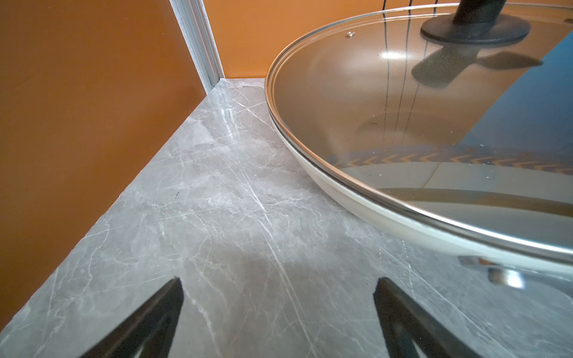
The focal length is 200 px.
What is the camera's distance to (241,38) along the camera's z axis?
0.407 meters

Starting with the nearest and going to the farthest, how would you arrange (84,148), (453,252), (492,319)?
(453,252), (492,319), (84,148)

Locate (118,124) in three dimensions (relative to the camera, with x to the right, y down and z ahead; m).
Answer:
(-0.227, -0.068, 0.280)

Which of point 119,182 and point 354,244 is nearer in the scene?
point 354,244

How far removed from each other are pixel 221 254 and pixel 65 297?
14.1cm

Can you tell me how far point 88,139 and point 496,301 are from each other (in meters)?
0.418

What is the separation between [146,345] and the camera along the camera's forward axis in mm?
75

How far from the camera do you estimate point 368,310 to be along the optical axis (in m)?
0.141

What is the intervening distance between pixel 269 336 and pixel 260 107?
0.292m

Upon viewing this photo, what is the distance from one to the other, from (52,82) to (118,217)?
0.151 metres

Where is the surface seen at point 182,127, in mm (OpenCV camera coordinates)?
(-162, -75, 331)

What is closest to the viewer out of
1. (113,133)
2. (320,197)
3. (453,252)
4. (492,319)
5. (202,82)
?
(453,252)

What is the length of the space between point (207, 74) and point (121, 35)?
0.181 metres

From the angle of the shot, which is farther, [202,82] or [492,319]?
[202,82]

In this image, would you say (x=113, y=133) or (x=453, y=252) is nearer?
(x=453, y=252)

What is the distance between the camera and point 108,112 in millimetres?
268

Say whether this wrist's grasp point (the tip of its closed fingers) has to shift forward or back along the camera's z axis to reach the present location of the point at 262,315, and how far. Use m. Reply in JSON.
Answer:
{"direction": "forward", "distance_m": 0.052}

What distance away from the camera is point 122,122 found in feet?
0.941

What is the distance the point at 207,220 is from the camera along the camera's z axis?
208 millimetres

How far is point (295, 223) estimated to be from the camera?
0.628 ft

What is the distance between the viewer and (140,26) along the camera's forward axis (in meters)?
0.304

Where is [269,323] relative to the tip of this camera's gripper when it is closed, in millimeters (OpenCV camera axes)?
(-8, 49, 48)

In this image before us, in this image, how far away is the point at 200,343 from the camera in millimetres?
142

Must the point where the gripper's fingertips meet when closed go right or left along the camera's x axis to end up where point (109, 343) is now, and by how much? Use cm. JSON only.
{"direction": "left", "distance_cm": 5.2}

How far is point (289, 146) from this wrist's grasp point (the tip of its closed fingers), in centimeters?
7.2

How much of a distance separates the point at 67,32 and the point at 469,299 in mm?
442

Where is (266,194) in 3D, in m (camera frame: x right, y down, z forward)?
(-0.015, 0.018, 0.219)
